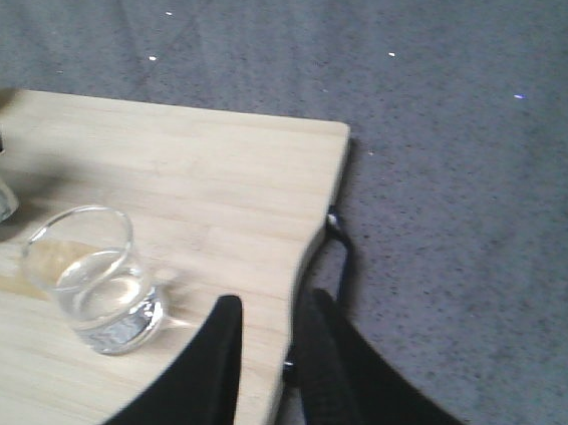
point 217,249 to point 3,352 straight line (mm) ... 119
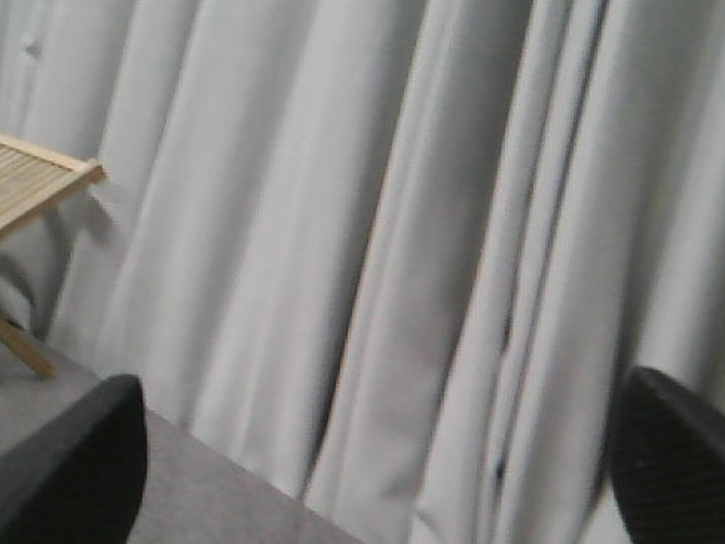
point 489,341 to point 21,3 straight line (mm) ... 943
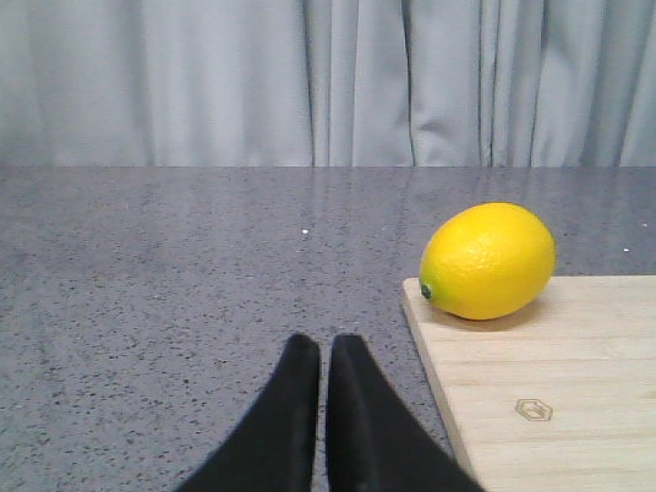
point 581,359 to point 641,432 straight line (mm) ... 57
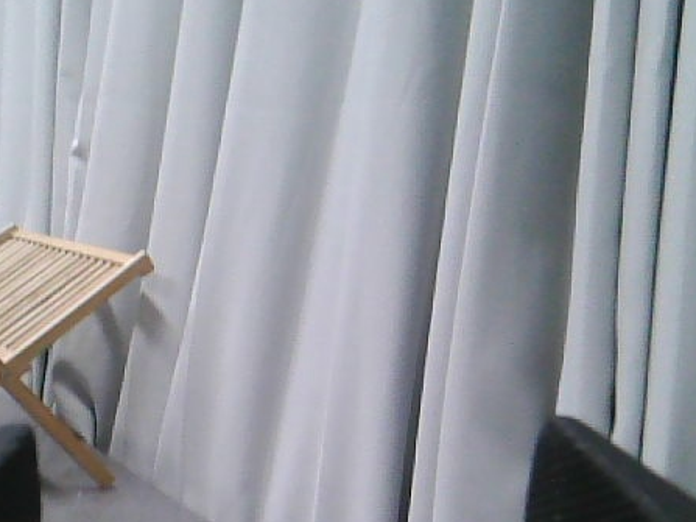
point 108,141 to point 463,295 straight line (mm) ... 629
